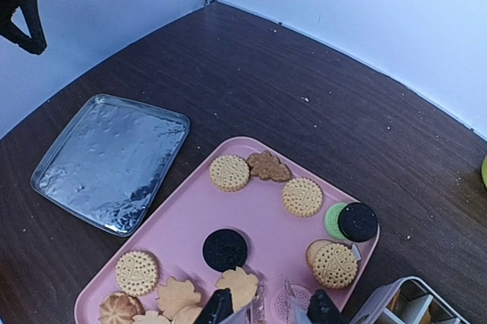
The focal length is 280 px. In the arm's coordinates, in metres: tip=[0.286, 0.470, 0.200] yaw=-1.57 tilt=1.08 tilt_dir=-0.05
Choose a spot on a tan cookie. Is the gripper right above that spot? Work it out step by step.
Tan cookie: pixel (136, 268)
Going straight down, the gripper lands at: (255, 323)
Error right in the picture ~ -0.121 m
Error up in the picture ~ 0.045 m
Picture right, in the arm's axes = (cos(yaw), sin(yaw)) = (cos(-1.57), sin(-1.57)) = (0.001, -1.000)
Picture up, in the arm's axes = (-sin(yaw), cos(yaw)) = (1.000, 0.001)
Move = error right * picture right + error up * picture up = -0.121 * (0.001, -1.000) + 0.045 * (1.000, 0.001) = (0.045, 0.121) m
Goal = tip + move = (0.286, 0.470) + (0.045, 0.121) = (0.331, 0.591) m
Length of the move = sqrt(0.045**2 + 0.121**2) = 0.129 m
Lined up (within 0.02 m)? 0.129 >= 0.02, so no
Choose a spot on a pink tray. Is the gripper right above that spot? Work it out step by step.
Pink tray: pixel (197, 210)
Going straight down, the gripper lands at: (255, 323)
Error right in the picture ~ -0.066 m
Error up in the picture ~ 0.121 m
Picture right, in the arm's axes = (cos(yaw), sin(yaw)) = (cos(-1.57), sin(-1.57)) = (0.001, -1.000)
Picture up, in the arm's axes = (-sin(yaw), cos(yaw)) = (1.000, 0.001)
Move = error right * picture right + error up * picture up = -0.066 * (0.001, -1.000) + 0.121 * (1.000, 0.001) = (0.121, 0.066) m
Goal = tip + move = (0.286, 0.470) + (0.121, 0.066) = (0.407, 0.536) m
Length of the move = sqrt(0.121**2 + 0.066**2) = 0.138 m
Lined up (within 0.02 m)? 0.138 >= 0.02, so no
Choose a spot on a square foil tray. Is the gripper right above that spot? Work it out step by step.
Square foil tray: pixel (102, 170)
Going straight down, the gripper lands at: (255, 323)
Error right in the picture ~ -0.201 m
Error up in the picture ~ 0.165 m
Picture right, in the arm's axes = (cos(yaw), sin(yaw)) = (cos(-1.57), sin(-1.57)) = (0.001, -1.000)
Picture up, in the arm's axes = (-sin(yaw), cos(yaw)) = (1.000, 0.001)
Move = error right * picture right + error up * picture up = -0.201 * (0.001, -1.000) + 0.165 * (1.000, 0.001) = (0.165, 0.201) m
Goal = tip + move = (0.286, 0.470) + (0.165, 0.201) = (0.451, 0.671) m
Length of the move = sqrt(0.165**2 + 0.201**2) = 0.260 m
Lined up (within 0.02 m)? 0.260 >= 0.02, so no
